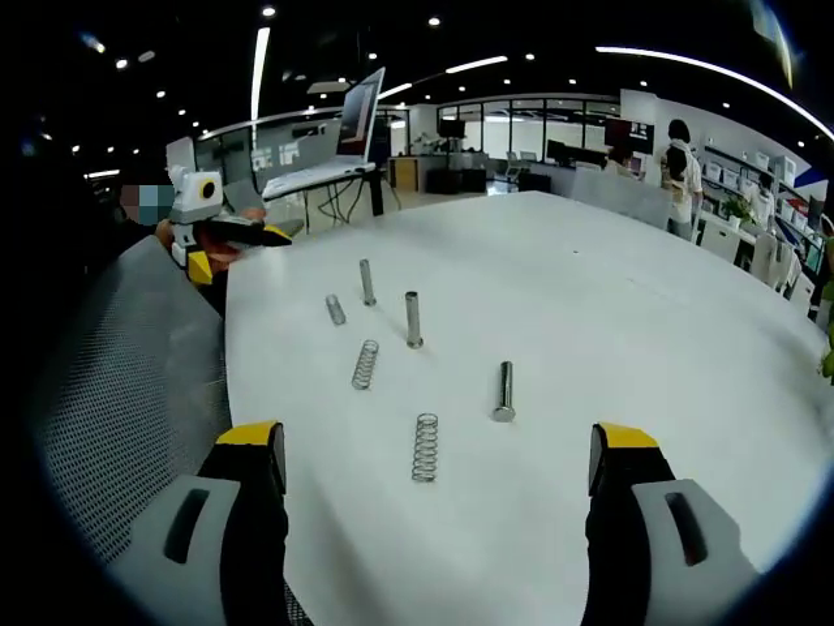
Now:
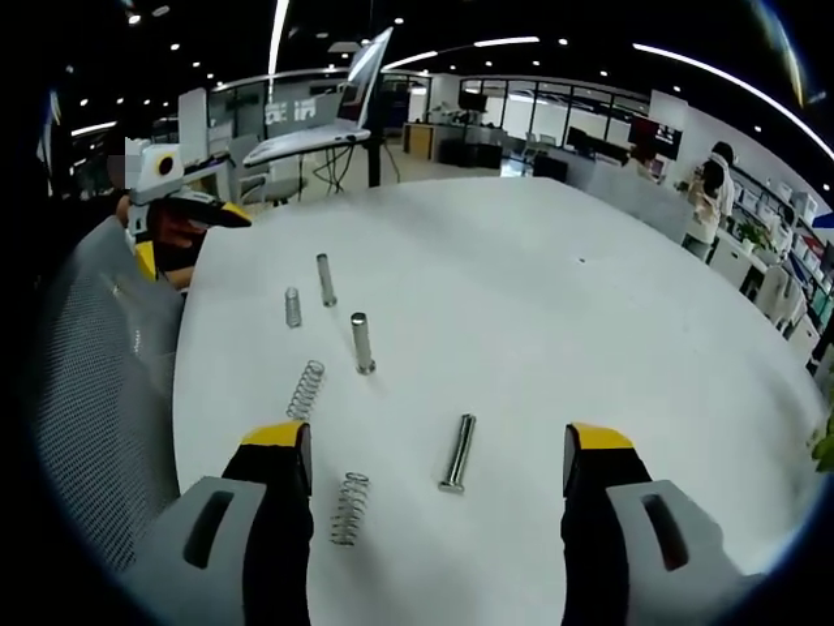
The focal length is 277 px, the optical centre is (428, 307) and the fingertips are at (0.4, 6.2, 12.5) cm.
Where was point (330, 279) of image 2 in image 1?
[370, 282]
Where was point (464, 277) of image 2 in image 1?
[479, 273]
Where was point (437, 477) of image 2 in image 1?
[491, 407]
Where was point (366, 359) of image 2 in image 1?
[416, 335]
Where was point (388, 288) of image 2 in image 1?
[422, 285]
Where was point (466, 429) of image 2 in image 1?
[506, 371]
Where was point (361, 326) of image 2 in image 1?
[414, 302]
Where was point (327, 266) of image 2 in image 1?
[369, 271]
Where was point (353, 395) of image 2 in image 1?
[408, 363]
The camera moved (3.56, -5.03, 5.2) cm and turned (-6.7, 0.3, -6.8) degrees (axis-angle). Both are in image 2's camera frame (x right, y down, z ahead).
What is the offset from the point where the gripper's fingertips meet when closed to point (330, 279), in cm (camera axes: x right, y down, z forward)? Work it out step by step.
In image 1: (370, 282)
Lens distortion: too large to triangulate
Estimated depth ≈ 27.2 cm
Right of the camera ≈ -10.1 cm
Down from the camera ≈ -2.9 cm
From the fingertips = (right, down, depth) − fingertips = (-10.1, -2.9, 27.2) − (0.4, 6.2, 12.5) = (-10.5, -9.1, 14.7) cm
Between the fingers? no
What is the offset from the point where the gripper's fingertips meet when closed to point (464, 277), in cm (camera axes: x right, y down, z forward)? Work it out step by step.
In image 1: (479, 273)
Lens distortion: small
Without the rotation = (479, 273) rotated by (6.7, -0.3, 6.8) degrees = (484, 246)
Parallax in y = 246 − 277 = -31 px
Pixels from centre = 246 − 307 = -61 px
Depth = (focal length × move down − pixels from centre × move ahead) ÷ parallax = (277 × (-5.03) − (-61) × 5.2) ÷ (-31) = (-1393.31 − (-317.2)) ÷ (-31) = -1076.11 ÷ (-31) = 34.7 cm
Right of the camera = (x − centre x) × depth ÷ focal length = (464 − 428) × 34.7 ÷ 277 = 4.5 cm
Down from the camera = (y − centre y) × depth ÷ focal length = (277 − 307) × 34.7 ÷ 277 = -3.8 cm
From the fingertips = (right, down, depth) − fingertips = (4.5, -3.8, 34.7) − (0.4, 6.2, 12.5) = (4.1, -10.0, 22.2) cm
Between the fingers? no
